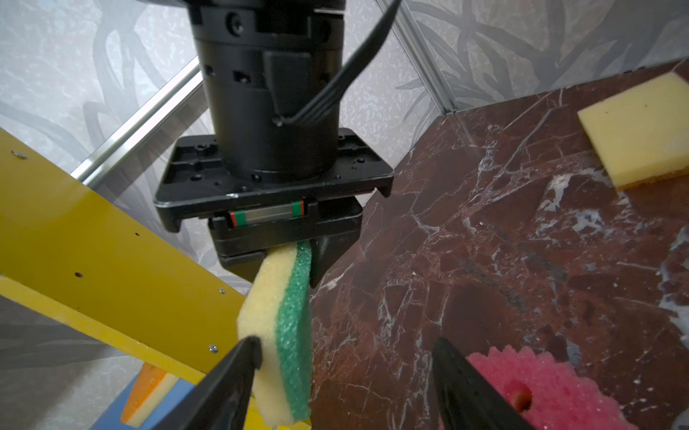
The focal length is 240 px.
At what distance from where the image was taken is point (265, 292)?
0.099 metres

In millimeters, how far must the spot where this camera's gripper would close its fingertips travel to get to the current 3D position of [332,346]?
275

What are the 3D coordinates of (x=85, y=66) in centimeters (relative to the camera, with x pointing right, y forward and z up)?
(-40.2, 37.6, 21.6)

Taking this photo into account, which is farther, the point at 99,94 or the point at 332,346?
the point at 99,94

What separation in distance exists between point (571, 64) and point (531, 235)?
34.1 centimetres

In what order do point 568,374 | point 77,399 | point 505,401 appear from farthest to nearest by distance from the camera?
point 77,399, point 568,374, point 505,401

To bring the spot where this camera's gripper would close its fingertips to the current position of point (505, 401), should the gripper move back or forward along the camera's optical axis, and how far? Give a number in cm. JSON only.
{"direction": "back", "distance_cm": 3.1}

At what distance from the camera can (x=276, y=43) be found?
0.251ft

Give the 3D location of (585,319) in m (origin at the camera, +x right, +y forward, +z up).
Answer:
(0.183, 0.182, -0.074)

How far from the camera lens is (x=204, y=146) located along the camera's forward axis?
0.124 meters

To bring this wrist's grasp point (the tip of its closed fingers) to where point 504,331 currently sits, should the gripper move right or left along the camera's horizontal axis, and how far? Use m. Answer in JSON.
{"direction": "right", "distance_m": 0.142}

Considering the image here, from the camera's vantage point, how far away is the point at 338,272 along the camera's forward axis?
448 millimetres

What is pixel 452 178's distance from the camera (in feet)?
1.299

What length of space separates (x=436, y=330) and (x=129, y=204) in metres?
0.523

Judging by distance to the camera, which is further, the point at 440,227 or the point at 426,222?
the point at 426,222

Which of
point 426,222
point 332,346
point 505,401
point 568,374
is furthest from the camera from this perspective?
point 426,222

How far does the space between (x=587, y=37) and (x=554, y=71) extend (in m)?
0.061

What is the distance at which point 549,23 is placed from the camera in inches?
14.88

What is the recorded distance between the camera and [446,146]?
1.544ft

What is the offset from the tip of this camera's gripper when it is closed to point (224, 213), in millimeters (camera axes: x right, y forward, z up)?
(-47, 4, 51)

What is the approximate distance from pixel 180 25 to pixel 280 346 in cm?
53.8

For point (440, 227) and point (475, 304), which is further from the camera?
point (440, 227)

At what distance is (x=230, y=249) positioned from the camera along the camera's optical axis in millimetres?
105

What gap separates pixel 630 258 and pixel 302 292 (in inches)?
9.99

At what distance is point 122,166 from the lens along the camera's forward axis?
41.5cm

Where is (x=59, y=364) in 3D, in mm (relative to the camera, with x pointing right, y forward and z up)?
(-501, 425, -248)

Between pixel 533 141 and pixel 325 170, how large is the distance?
35.2 cm
